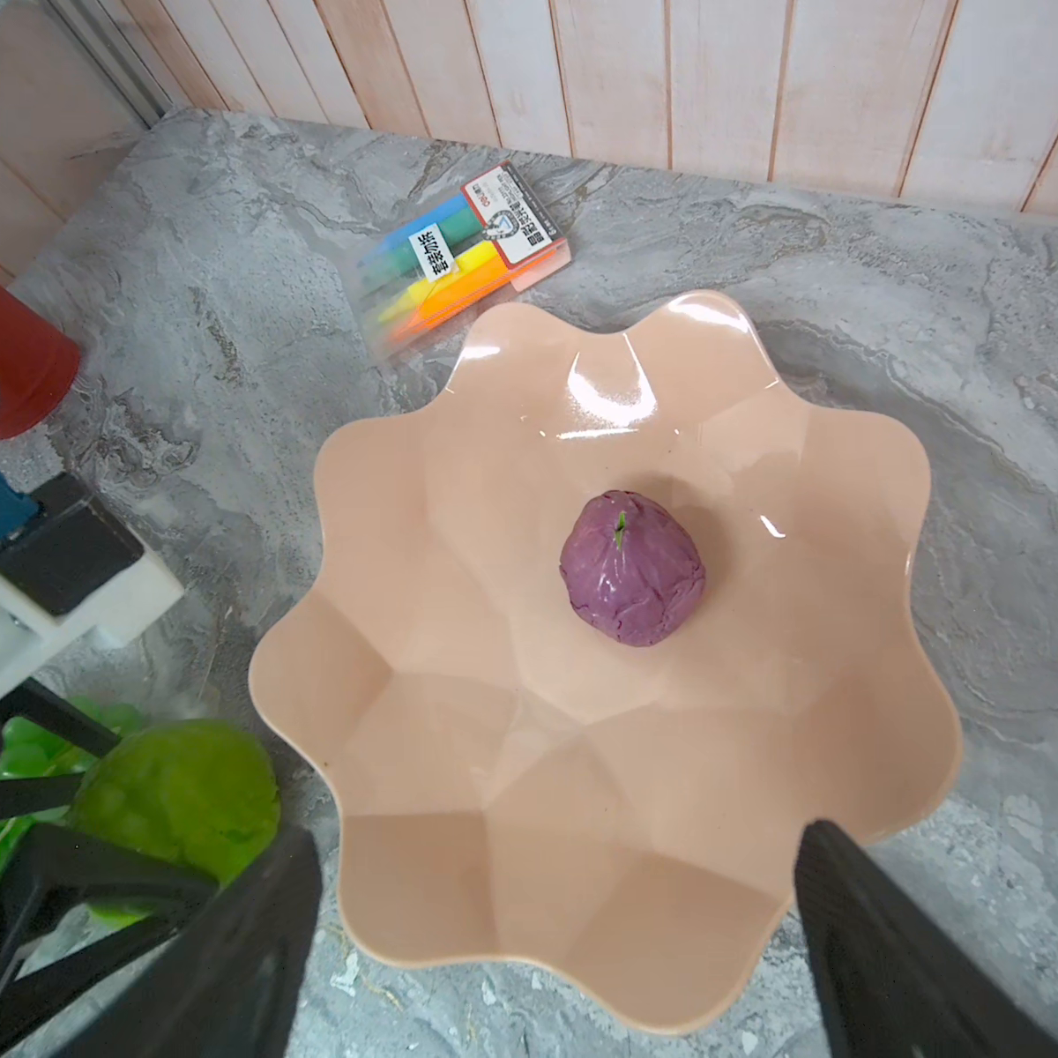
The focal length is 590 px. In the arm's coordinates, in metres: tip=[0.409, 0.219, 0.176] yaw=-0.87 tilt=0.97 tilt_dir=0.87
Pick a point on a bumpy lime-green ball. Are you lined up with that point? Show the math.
Bumpy lime-green ball: pixel (176, 795)
Where the gripper would land if lowered vertically: (638, 852)
Gap right in the image ≈ -0.175 m
Gap up in the image ≈ 0.019 m
Image right, in the arm's axes = (cos(yaw), sin(yaw)) = (cos(-0.87), sin(-0.87)) = (0.645, -0.764)
Image up, in the arm's axes = (-sin(yaw), cos(yaw)) = (0.764, 0.645)
Move = gap right × image right + gap up × image up = -0.175 × (0.645, -0.764) + 0.019 × (0.764, 0.645) = (-0.098, 0.146) m
New position = tip + move = (0.409, 0.219) + (-0.098, 0.146) = (0.311, 0.365) m
Distance to move = √((-0.098)² + 0.146²) = 0.176 m
Lined up (within 0.02 m)? 0.176 ≥ 0.02, so no
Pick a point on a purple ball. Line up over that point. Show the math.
Purple ball: pixel (630, 579)
Where the gripper would land if lowered vertically: (638, 852)
Gap right in the image ≈ 0.006 m
Gap up in the image ≈ 0.085 m
Image right, in the arm's axes = (cos(yaw), sin(yaw)) = (cos(-0.87), sin(-0.87)) = (0.645, -0.764)
Image up, in the arm's axes = (-sin(yaw), cos(yaw)) = (0.764, 0.645)
Move = gap right × image right + gap up × image up = 0.006 × (0.645, -0.764) + 0.085 × (0.764, 0.645) = (0.069, 0.050) m
New position = tip + move = (0.409, 0.219) + (0.069, 0.050) = (0.478, 0.269) m
Distance to move = √(0.069² + 0.050²) = 0.085 m
Already lined up (within 0.02 m)? 0.085 ≥ 0.02, so no
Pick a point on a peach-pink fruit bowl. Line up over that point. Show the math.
Peach-pink fruit bowl: pixel (573, 778)
Where the gripper would land if lowered vertically: (638, 852)
Gap right in the image ≈ -0.026 m
Gap up in the image ≈ 0.025 m
Image right, in the arm's axes = (cos(yaw), sin(yaw)) = (cos(-0.87), sin(-0.87)) = (0.645, -0.764)
Image up, in the arm's axes = (-sin(yaw), cos(yaw)) = (0.764, 0.645)
Move = gap right × image right + gap up × image up = -0.026 × (0.645, -0.764) + 0.025 × (0.764, 0.645) = (0.002, 0.036) m
New position = tip + move = (0.409, 0.219) + (0.002, 0.036) = (0.411, 0.255) m
Distance to move = √(0.002² + 0.036²) = 0.036 m
Already lined up (within 0.02 m)? 0.036 ≥ 0.02, so no
